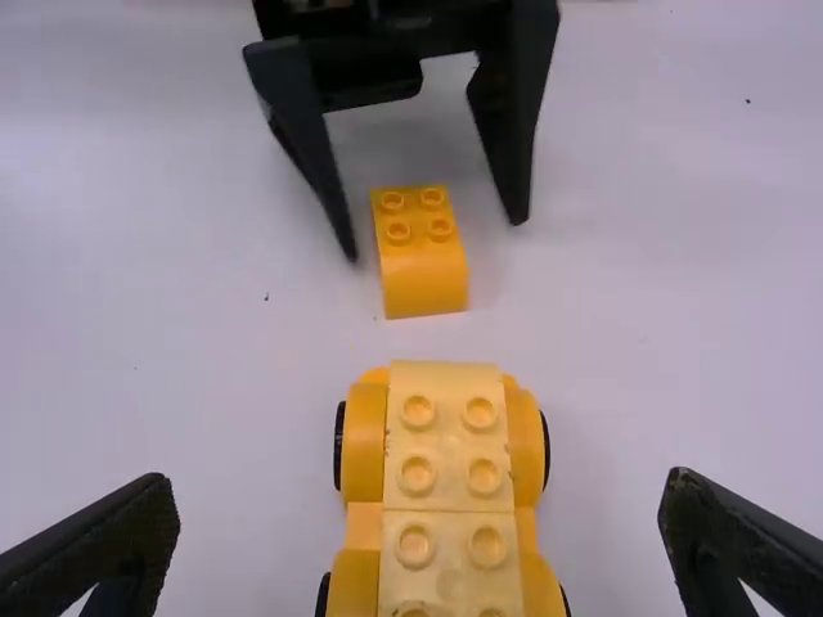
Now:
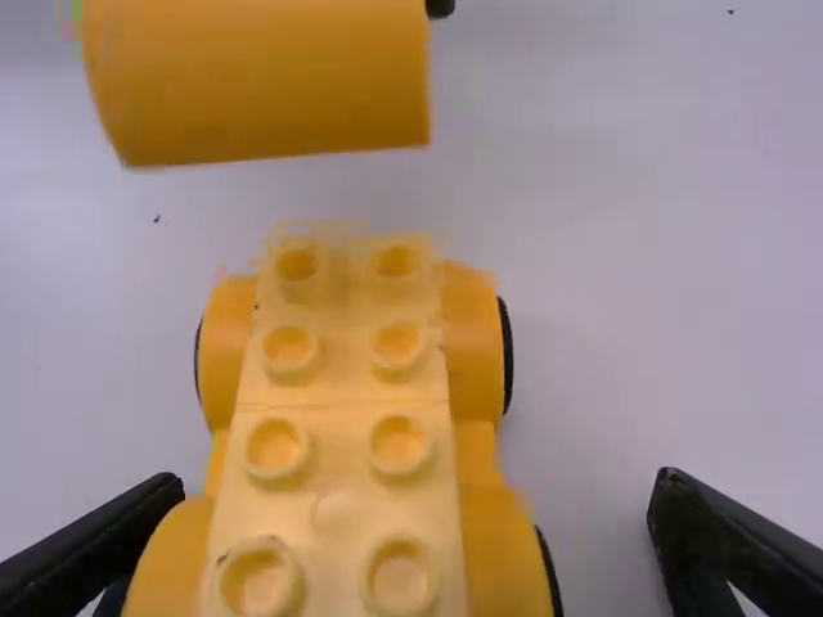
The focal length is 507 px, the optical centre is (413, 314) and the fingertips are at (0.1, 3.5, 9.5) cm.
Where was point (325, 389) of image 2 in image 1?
[440, 502]
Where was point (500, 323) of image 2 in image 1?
[542, 432]
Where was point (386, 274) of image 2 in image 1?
[472, 419]
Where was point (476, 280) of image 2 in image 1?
[524, 402]
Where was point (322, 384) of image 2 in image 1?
[437, 498]
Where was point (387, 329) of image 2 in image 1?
[477, 462]
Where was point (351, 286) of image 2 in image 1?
[450, 425]
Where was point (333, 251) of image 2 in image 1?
[436, 395]
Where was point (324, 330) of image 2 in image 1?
[437, 460]
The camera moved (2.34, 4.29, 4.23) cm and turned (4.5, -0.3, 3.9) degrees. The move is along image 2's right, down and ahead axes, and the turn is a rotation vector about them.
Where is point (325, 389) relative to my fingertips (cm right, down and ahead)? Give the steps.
Same point in image 1: (440, 502)
Lens distortion: small
Without the rotation = (440, 502) rotated by (-4.5, 0.3, -3.9) degrees = (458, 546)
Parallax in y = 546 - 389 = 157 px
Pixels from centre = 546 - 314 = 232 px
Depth = (focal length * move down - pixels from centre * move ahead) / parallax = (507 * 4.29 - 232 * 4.23) / 157 = (2175.03 - 981.36) / 157 = 1193.67 / 157 = 7.6 cm
Right of the camera = (x - centre x) * depth / focal length = (325 - 413) * 7.6 / 507 = -1.3 cm
Down from the camera = (y - centre y) * depth / focal length = (389 - 314) * 7.6 / 507 = 1.1 cm
From the fingertips = (right, down, depth) - fingertips = (-1.3, 1.1, 7.6) - (0.1, 3.5, 9.5) = (-1.4, -2.4, -1.9) cm
Would closing now pinch that exact spot? no
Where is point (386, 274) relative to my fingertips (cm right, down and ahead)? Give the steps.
Same point in image 1: (472, 419)
Lens distortion: small
Without the rotation = (472, 419) rotated by (-4.5, 0.3, -3.9) degrees = (484, 457)
Parallax in y = 457 - 274 = 183 px
Pixels from centre = 457 - 314 = 143 px
Depth = (focal length * move down - pixels from centre * move ahead) / parallax = (507 * 4.29 - 143 * 4.23) / 183 = (2175.03 - 604.89) / 183 = 1570.14 / 183 = 8.6 cm
Right of the camera = (x - centre x) * depth / focal length = (386 - 413) * 8.6 / 507 = -0.5 cm
Down from the camera = (y - centre y) * depth / focal length = (274 - 314) * 8.6 / 507 = -0.7 cm
From the fingertips = (right, down, depth) - fingertips = (-0.5, -0.7, 8.6) - (0.1, 3.5, 9.5) = (-0.6, -4.2, -0.9) cm
Would closing now pinch that exact spot? no
